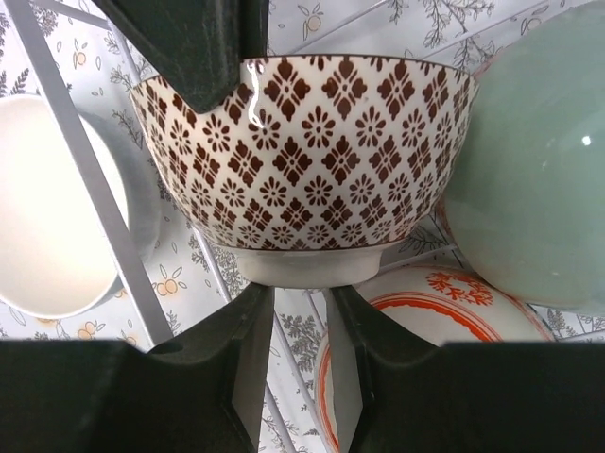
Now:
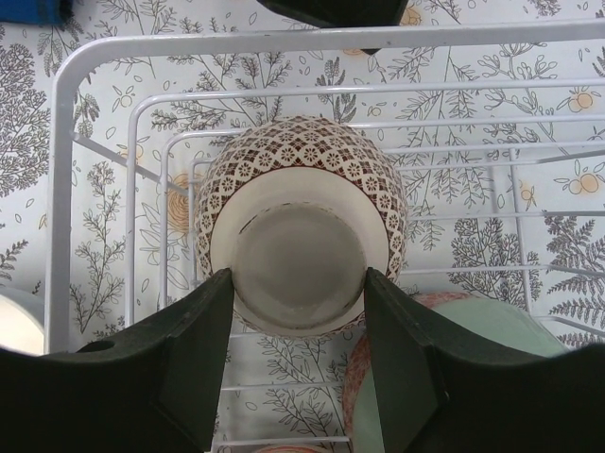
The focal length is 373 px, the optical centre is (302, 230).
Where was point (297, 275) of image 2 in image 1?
out of view
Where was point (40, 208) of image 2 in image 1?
[68, 48]
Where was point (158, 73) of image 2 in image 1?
out of view
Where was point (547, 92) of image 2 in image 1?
out of view
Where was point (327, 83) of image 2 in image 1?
out of view
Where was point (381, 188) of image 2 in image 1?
out of view
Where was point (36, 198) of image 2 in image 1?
[62, 40]
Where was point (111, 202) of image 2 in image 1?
hidden
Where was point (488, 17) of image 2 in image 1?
out of view
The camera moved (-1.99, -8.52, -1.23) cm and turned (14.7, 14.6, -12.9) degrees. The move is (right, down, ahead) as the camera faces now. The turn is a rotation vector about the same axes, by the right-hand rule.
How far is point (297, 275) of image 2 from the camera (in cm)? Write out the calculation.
Match in image 1: out of view, so can't triangulate
Depth ≈ 14.6 cm
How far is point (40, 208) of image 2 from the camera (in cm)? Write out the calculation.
Match in image 1: (68, 48)
Lens distortion: small
Without the rotation = (68, 48) rotated by (-14.7, -14.6, 12.9) degrees = (-8, 72)
Parallax in y = 72 - 208 = -136 px
Pixels from centre = 72 - 230 = -158 px
Depth = (focal length · move down - pixels from centre · move ahead) / parallax = (373 · (-8.52) - (-158) · (-1.23)) / (-136) = (-3177.96 - 194.34) / (-136) = -3372.3 / (-136) = 24.8 cm
